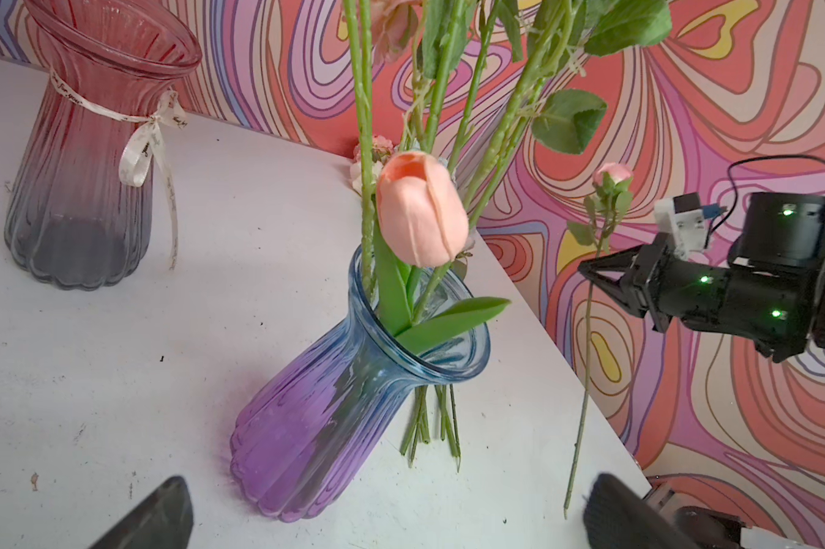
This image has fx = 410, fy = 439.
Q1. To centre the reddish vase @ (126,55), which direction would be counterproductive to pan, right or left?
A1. right

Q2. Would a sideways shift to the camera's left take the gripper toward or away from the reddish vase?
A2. toward

